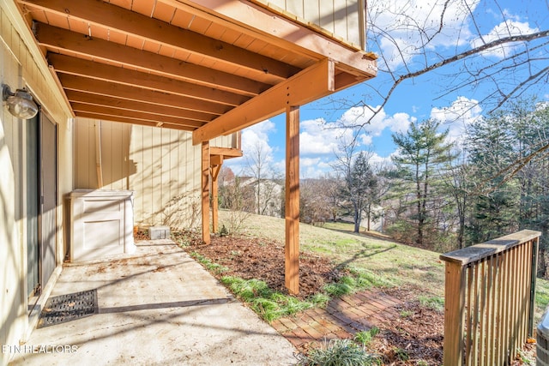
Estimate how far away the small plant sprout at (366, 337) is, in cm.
218.2
